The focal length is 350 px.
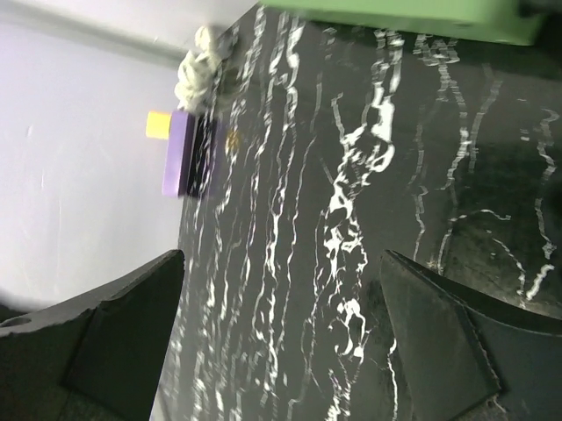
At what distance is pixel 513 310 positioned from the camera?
8.2 centimetres

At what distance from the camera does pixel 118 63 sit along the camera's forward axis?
2.137ft

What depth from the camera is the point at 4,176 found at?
60.0 cm

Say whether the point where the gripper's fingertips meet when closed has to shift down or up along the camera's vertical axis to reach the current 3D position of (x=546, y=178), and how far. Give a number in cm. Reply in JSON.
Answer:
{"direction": "up", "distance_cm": 3.5}

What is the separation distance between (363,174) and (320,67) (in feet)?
0.407

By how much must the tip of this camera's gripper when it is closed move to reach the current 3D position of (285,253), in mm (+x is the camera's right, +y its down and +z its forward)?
(3, 18, 185)

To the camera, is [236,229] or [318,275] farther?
[236,229]

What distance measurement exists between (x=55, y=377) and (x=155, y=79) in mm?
722

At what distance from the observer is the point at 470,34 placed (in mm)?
170

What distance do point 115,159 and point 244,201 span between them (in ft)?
1.271

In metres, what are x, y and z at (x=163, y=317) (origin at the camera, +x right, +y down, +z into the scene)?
(-0.044, 0.038, 0.125)

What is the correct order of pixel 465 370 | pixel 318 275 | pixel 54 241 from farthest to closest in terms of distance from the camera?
pixel 54 241
pixel 318 275
pixel 465 370

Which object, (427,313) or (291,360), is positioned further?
(291,360)

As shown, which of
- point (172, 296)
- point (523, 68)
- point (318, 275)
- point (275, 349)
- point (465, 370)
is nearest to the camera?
point (465, 370)

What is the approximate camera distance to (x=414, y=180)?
0.211 meters

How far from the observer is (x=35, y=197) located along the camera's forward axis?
626 millimetres

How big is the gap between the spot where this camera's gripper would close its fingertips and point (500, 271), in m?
0.106

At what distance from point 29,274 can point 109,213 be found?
17.9 centimetres

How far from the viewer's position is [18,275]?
63.5cm

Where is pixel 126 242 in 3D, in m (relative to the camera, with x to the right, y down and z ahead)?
(-0.328, 0.059, 0.713)

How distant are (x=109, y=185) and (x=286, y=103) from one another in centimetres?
47.8

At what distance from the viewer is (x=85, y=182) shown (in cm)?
66.0

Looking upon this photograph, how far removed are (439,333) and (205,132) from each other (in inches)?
22.54

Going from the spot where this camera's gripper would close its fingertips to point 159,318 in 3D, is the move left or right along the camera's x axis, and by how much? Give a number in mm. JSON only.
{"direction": "left", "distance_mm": 42}

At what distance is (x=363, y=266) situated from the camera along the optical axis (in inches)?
9.52

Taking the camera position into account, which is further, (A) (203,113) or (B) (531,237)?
(A) (203,113)

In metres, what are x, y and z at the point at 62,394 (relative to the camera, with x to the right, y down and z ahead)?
(-0.045, 0.037, 0.069)
